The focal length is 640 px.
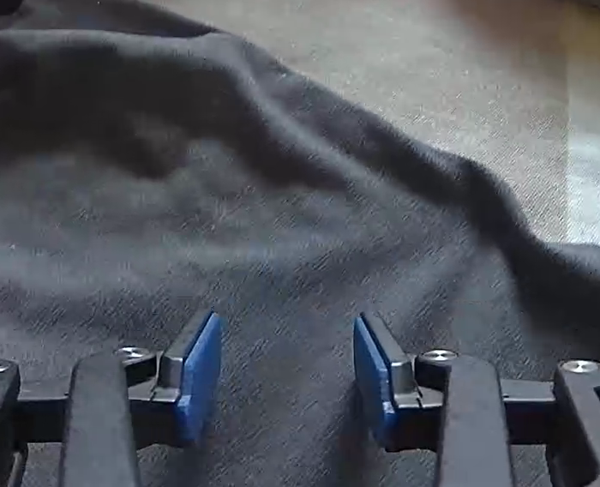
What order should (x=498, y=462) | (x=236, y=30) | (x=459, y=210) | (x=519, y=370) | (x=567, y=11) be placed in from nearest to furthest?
(x=498, y=462) < (x=519, y=370) < (x=459, y=210) < (x=236, y=30) < (x=567, y=11)

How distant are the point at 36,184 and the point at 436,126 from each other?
160 millimetres

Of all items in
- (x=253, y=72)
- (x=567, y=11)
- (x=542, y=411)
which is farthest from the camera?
(x=567, y=11)

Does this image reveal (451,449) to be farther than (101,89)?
No

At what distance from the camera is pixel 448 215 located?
8.59 inches

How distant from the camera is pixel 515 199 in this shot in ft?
0.714

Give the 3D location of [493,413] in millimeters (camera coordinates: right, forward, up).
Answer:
(25, 80, -23)

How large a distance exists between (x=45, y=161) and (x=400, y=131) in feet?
0.438

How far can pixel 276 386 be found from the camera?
0.173 meters

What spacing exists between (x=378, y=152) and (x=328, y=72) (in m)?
0.060

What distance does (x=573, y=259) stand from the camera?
202 mm

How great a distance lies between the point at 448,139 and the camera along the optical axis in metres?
0.254

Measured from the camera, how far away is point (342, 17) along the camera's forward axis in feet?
0.993

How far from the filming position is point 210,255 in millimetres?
200

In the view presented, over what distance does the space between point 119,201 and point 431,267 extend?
10.7 centimetres

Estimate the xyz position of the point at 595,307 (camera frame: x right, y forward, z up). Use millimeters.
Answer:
(95, 192, -22)

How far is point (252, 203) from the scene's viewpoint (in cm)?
21.6

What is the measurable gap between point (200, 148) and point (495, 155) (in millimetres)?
118

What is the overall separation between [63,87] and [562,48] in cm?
24.8

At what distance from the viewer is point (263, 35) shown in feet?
0.941

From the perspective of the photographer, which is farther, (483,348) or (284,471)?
(483,348)

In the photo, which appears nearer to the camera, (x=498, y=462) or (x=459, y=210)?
(x=498, y=462)

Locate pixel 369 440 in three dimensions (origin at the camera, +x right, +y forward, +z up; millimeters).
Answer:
(18, 164, -52)
